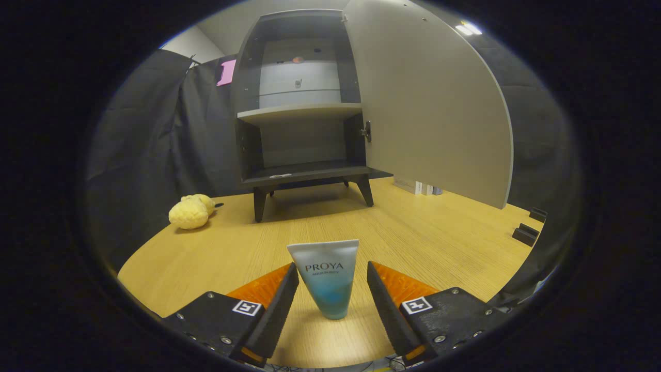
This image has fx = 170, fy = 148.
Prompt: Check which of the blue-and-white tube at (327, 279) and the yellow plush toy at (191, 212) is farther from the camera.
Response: yellow plush toy

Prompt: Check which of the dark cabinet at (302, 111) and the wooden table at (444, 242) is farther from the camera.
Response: dark cabinet

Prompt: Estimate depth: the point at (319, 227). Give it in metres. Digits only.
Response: 0.391

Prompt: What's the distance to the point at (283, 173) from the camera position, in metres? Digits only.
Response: 0.435

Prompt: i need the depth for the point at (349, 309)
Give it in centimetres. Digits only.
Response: 16.0

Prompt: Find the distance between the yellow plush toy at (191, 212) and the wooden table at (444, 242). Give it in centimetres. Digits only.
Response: 60.9

